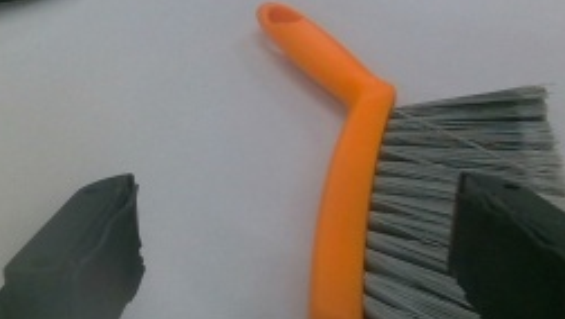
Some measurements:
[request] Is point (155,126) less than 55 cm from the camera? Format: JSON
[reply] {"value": true}
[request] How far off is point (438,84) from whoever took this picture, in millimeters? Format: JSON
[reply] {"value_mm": 233}
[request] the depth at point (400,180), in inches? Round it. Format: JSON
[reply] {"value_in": 7}
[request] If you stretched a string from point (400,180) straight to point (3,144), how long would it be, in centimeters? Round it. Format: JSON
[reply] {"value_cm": 18}
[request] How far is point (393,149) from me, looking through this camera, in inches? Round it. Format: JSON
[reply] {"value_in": 8}
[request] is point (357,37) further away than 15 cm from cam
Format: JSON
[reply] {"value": true}
